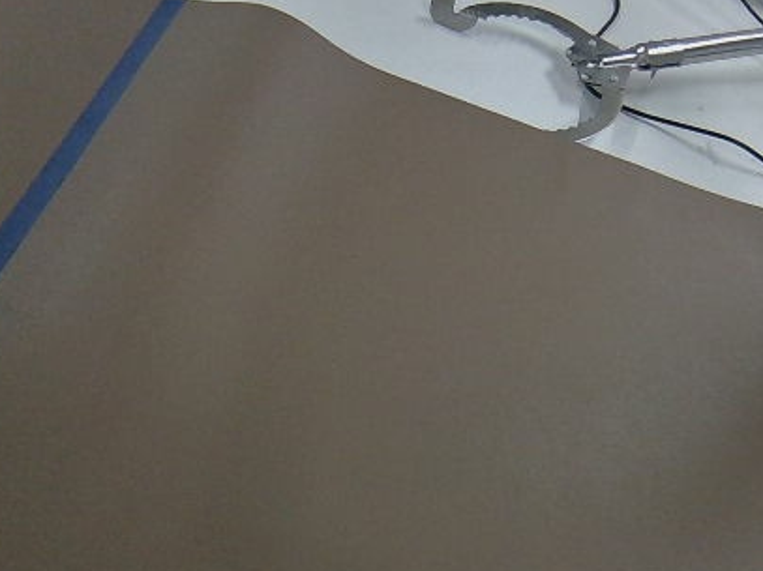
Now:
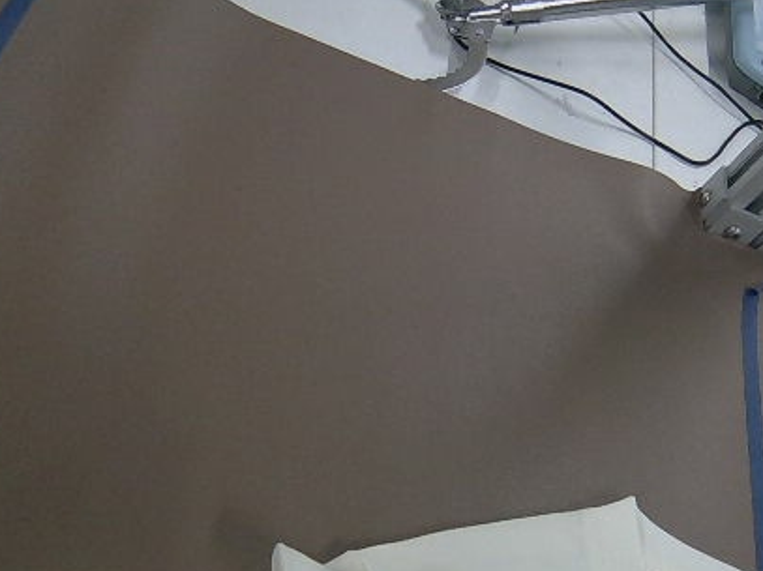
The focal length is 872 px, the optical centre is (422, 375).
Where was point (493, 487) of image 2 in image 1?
out of view
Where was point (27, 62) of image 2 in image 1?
[133, 125]
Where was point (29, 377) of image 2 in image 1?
[117, 476]
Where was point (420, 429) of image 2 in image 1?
[562, 538]
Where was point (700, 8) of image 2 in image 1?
out of view
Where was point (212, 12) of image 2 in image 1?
[330, 66]
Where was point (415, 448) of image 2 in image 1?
[556, 562]
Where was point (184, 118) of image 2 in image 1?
[297, 181]
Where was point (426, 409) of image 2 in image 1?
[568, 513]
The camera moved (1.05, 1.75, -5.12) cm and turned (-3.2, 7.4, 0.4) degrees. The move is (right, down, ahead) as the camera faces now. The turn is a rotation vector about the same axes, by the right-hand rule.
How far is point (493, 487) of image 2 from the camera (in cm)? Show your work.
In image 1: out of view, so can't triangulate
Depth ≈ 36.7 cm
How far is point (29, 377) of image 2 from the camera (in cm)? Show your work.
In image 1: (117, 476)
Lens distortion: small
With the camera's turn undone = (117, 476) rotated by (3.2, -7.4, -0.4) degrees = (-14, 434)
Shift in y = 434 - 377 = 57 px
Pixels from centre = 434 - 375 = 59 px
Depth = (focal length * move down - pixels from centre * move ahead) / shift = (872 * 1.75 - 59 * (-5.12)) / 57 = (1526 - (-302.08)) / 57 = 1828.08 / 57 = 32.1 cm
